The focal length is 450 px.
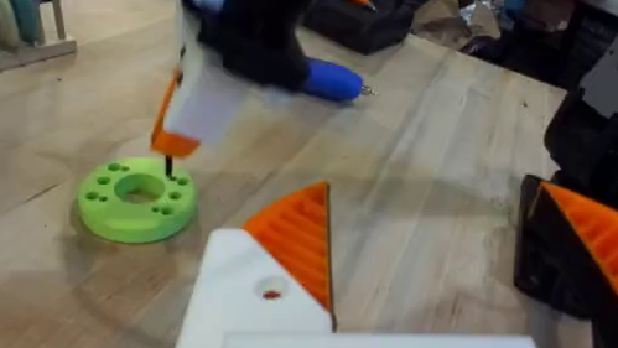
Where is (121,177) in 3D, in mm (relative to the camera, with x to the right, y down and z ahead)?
(-153, 3, 377)

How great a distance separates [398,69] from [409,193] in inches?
13.29

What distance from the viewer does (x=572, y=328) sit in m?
0.370

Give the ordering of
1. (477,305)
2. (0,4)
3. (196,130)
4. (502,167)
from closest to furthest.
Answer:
(196,130) → (477,305) → (0,4) → (502,167)

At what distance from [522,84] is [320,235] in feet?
2.569

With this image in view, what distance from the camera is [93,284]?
317mm

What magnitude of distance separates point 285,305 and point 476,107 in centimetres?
64.4

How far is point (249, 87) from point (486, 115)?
52.1 centimetres

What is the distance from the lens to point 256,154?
1.564ft

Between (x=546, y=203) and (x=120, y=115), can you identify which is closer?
(x=546, y=203)

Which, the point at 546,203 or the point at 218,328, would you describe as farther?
the point at 546,203

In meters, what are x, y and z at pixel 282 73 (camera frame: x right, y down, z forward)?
(-0.014, -0.054, 0.245)

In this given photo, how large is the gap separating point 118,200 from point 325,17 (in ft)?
1.750

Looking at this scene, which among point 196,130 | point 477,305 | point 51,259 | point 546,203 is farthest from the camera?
point 477,305

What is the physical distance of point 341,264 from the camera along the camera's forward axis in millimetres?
375

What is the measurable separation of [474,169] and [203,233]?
340 mm

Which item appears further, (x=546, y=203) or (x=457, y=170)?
(x=457, y=170)

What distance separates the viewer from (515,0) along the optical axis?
1.769 metres

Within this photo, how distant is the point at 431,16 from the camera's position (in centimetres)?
153.7

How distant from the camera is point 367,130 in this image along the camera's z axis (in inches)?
22.19

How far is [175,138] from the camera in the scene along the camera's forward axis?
27.5cm

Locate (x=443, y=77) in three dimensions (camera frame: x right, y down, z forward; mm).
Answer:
(231, -165, 760)

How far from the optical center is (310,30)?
2.640 ft
